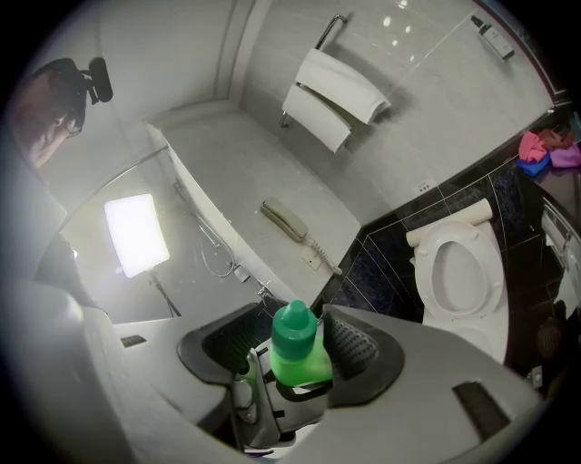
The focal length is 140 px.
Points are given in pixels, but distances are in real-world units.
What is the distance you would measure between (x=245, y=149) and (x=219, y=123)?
29.6 centimetres

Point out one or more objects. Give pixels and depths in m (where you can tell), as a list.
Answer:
- toilet [463, 273]
- darker green cap [295, 331]: 0.074 m

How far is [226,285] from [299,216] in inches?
27.71

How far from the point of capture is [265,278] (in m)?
0.662

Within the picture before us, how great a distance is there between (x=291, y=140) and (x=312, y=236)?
593mm

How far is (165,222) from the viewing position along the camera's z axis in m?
0.840

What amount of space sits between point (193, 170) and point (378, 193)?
2.881 feet

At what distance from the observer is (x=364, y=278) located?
0.664 meters

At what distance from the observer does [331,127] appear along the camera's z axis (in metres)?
0.472

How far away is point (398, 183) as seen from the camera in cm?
51.2

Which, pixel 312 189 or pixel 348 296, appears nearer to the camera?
pixel 348 296

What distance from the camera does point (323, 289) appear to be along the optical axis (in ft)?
1.815

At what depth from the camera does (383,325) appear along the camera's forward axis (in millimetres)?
57

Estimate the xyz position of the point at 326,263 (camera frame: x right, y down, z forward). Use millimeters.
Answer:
(154, 128, 599)

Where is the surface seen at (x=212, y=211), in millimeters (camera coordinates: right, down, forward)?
(-364, -107, 577)

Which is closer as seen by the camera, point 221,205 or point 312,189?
point 221,205

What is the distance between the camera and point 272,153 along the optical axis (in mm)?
713

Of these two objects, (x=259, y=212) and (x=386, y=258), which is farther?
(x=386, y=258)
